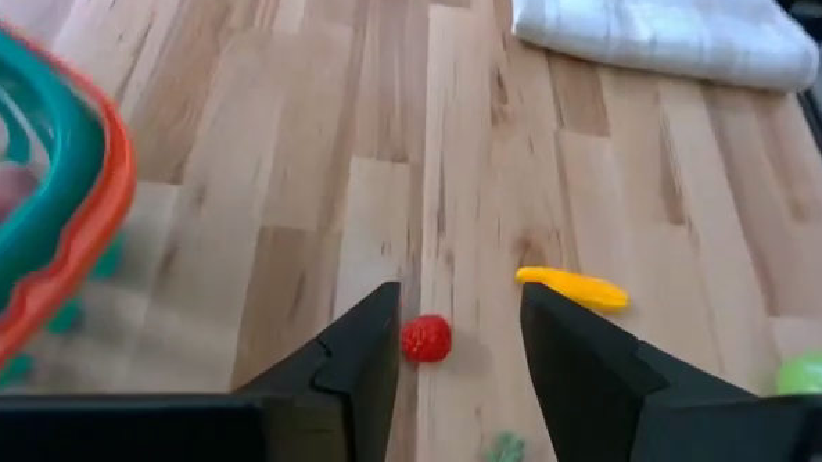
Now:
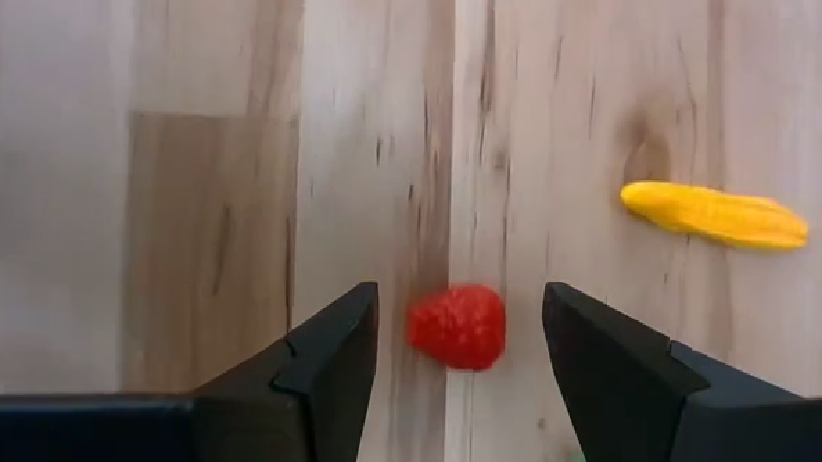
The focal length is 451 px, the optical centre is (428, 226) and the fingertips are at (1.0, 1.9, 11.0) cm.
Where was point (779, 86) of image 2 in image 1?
[605, 224]
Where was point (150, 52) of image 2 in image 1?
[274, 199]
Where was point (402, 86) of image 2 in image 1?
[396, 219]
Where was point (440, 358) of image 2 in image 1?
[414, 361]
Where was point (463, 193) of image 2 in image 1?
[428, 272]
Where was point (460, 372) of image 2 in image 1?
[427, 372]
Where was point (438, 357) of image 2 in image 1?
[413, 360]
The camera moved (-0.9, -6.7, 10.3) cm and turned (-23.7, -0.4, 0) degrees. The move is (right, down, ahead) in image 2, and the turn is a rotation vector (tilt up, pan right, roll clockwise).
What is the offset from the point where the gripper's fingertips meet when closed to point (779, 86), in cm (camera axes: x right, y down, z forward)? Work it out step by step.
Same point in image 1: (605, 224)
Lens distortion: small
Without the rotation = (605, 224) rotated by (23.7, 0.4, 0) degrees = (626, 25)
Disparity in x = 626 - 779 = -153 px
Pixels from centre = 626 - 428 = 198 px
Depth = (focal length × move right - pixels from centre × move ahead) / disparity = (451 × (-0.9) - 198 × 10.3) / (-153) = (-405.9 - 2039.4) / (-153) = -2445.3 / (-153) = 16.0 cm
Right of the camera ≈ 12.6 cm
Down from the camera ≈ -5.1 cm
Offset = (right, down, depth) - fingertips = (12.6, -5.1, 16.0) - (1.0, 1.9, 11.0) = (11.6, -7.0, 5.0) cm
Would the fingertips close on that exact spot? no
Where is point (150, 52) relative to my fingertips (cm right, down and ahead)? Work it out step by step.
Same point in image 1: (274, 199)
Lens distortion: small
Without the rotation = (274, 199) rotated by (23.7, 0.4, 0) degrees = (259, -5)
Disparity in x = 259 - 150 = 109 px
Pixels from centre = 259 - 428 = -169 px
Depth = (focal length × move right - pixels from centre × move ahead) / disparity = (451 × (-0.9) - (-169) × 10.3) / 109 = (-405.9 - (-1740.7)) / 109 = 1334.8 / 109 = 12.2 cm
Right of the camera = (x - centre x) × depth / focal length = (150 - 428) × 12.2 / 451 = -7.5 cm
Down from the camera = (y - centre y) × depth / focal length = (52 - 226) × 12.2 / 451 = -4.7 cm
Offset = (right, down, depth) - fingertips = (-7.5, -4.7, 12.2) - (1.0, 1.9, 11.0) = (-8.5, -6.6, 1.2) cm
Would the fingertips close on that exact spot? no
